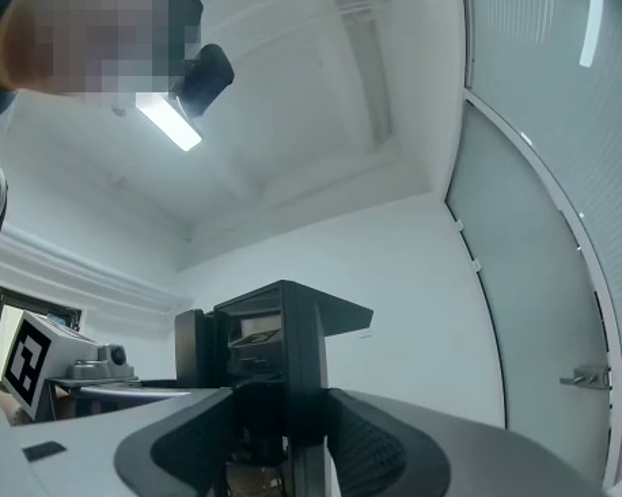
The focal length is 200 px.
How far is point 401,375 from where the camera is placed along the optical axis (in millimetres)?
1231

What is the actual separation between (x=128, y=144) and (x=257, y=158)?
148.1 cm

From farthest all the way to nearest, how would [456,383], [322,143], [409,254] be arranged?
[322,143] → [409,254] → [456,383]

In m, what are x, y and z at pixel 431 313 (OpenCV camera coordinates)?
(0.882, 0.433, 1.361)

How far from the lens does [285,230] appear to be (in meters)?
2.301

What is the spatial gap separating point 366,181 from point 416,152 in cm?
59.2

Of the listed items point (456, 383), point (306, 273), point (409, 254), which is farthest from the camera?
point (306, 273)

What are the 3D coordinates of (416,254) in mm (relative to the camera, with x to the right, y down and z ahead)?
(837, 30, 1589)

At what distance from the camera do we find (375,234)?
1.787 meters

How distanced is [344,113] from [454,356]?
2374mm

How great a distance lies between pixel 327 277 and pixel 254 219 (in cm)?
129.4

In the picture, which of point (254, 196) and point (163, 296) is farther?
point (254, 196)

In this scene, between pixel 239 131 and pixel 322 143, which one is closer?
pixel 239 131

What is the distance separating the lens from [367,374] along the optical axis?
1304 mm

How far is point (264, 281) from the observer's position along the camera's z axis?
196.3 cm

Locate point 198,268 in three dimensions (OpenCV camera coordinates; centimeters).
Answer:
(-145.4, 22.4, 241.6)

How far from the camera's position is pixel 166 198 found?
2390 mm

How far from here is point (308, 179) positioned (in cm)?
251.1

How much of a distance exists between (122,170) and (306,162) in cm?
226.1

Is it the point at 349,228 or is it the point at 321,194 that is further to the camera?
the point at 321,194

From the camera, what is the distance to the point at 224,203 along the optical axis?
2.768m

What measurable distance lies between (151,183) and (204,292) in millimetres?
1574

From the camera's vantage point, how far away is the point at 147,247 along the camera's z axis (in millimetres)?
2163
